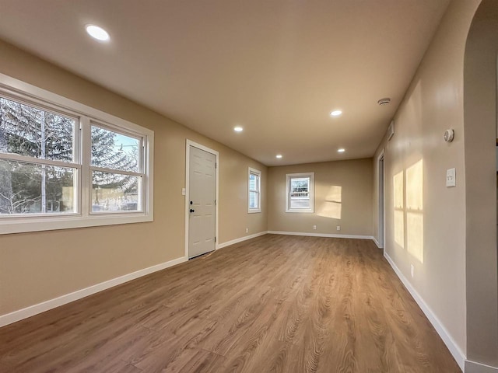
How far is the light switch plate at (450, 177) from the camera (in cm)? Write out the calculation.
Endpoints: (451, 168), (451, 187)
True size ~ 12.9 cm
Apparent size = 187 - 168 = 19 px
Focal length ~ 230 px
Distance = focal length * true size / apparent size = 230 * 12.9 / 19 = 156.2 cm
